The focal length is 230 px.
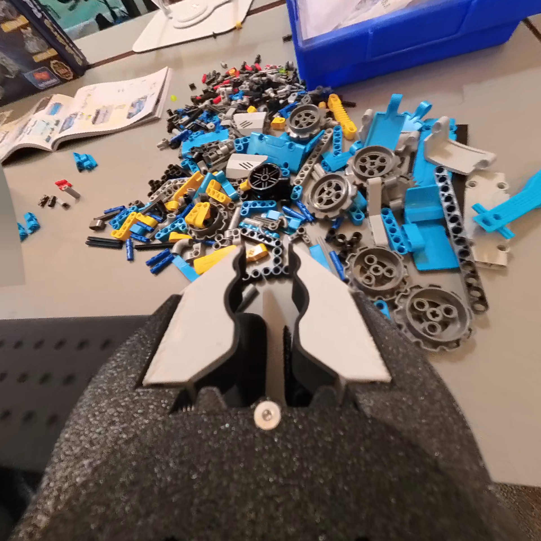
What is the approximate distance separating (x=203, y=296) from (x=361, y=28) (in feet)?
0.856

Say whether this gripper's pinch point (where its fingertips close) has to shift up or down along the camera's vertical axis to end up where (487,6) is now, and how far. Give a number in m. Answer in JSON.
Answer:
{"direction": "up", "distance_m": 0.194}

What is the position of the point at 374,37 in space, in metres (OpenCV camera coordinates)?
(0.090, -0.202, 0.197)

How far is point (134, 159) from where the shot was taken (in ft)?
0.939

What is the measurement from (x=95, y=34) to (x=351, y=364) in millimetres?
848

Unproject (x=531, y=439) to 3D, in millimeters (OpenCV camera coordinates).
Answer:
(125, 82, 109)

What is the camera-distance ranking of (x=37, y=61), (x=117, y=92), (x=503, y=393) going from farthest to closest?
(x=37, y=61) > (x=117, y=92) > (x=503, y=393)

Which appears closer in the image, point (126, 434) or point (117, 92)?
point (126, 434)

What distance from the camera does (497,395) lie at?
4.67 inches

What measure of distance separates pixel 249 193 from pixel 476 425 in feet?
0.713

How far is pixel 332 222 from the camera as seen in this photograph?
0.603 feet

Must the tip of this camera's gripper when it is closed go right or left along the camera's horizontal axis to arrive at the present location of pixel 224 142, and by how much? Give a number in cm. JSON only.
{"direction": "left", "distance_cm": 4.7}

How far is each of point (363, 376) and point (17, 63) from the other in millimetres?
721

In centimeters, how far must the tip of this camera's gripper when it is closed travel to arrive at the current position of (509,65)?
28.1

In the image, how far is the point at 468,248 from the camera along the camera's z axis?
5.43 inches

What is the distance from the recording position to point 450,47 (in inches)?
8.33

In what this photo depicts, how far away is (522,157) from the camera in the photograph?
16.8 centimetres

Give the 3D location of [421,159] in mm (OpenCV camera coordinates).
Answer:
(118, -87, 178)

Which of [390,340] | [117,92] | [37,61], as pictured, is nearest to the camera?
[390,340]

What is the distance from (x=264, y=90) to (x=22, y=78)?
0.513 m

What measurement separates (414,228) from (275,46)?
13.41 inches

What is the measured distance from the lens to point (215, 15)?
0.397m

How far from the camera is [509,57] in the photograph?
0.685 feet

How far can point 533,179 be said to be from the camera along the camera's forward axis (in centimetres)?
14.6

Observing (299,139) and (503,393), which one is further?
(299,139)

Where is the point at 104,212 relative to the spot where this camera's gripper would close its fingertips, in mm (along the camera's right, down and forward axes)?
(-182, -49, 98)

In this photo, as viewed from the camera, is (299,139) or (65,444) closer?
(65,444)
